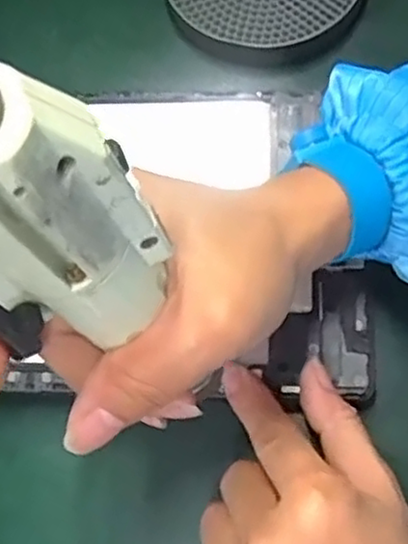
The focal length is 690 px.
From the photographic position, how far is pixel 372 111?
0.848 feet

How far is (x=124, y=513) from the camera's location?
321 millimetres

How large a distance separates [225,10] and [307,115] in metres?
0.09

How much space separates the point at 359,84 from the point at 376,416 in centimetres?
15.5

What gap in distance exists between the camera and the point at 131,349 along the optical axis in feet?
0.65

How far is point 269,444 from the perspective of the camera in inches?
10.71

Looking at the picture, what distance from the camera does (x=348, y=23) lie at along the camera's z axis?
369 mm

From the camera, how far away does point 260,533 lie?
0.25 meters

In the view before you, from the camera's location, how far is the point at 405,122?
0.828 feet

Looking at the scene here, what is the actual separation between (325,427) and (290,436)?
0.066ft

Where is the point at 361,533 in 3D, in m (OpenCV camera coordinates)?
(0.055, 0.091, 0.245)

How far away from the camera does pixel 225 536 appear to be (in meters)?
0.27

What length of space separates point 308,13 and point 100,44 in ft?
0.39

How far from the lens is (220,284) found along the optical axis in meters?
0.20

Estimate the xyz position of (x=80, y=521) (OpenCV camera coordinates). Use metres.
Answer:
(-0.055, 0.111, 0.323)

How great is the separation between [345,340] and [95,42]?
8.70 inches

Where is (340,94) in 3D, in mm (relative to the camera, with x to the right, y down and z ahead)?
(55, -72, 271)
